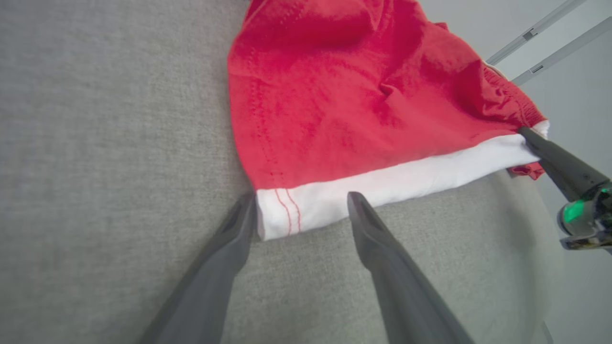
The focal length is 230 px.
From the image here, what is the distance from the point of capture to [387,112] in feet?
0.48

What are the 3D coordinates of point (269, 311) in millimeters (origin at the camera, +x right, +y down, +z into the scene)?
(-13, 48, 86)

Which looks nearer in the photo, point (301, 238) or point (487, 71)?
point (301, 238)

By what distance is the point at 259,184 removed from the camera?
95 millimetres

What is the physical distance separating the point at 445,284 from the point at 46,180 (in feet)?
0.64

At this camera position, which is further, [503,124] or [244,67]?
[503,124]

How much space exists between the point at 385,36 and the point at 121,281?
0.20m

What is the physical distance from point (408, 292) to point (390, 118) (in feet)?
0.36

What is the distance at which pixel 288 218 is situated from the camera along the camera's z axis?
0.310ft

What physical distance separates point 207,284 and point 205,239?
0.02m

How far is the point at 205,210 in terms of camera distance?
83 mm

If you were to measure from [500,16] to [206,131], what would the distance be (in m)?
1.02

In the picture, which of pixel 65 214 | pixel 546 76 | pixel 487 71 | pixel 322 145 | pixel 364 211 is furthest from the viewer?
pixel 546 76

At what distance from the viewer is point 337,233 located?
0.373 feet

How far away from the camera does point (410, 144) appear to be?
0.456 feet

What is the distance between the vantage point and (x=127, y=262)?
67mm

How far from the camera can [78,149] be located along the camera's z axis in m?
0.07

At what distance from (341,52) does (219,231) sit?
0.13 meters

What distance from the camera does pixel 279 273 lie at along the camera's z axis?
0.09 metres

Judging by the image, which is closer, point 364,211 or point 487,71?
point 364,211

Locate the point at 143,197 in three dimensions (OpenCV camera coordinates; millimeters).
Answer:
(-52, 5, 75)

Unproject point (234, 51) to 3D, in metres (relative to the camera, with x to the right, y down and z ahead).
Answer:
(-0.032, -0.058, 0.103)

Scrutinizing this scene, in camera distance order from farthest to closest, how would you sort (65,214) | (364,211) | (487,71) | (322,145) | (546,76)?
(546,76), (487,71), (322,145), (364,211), (65,214)
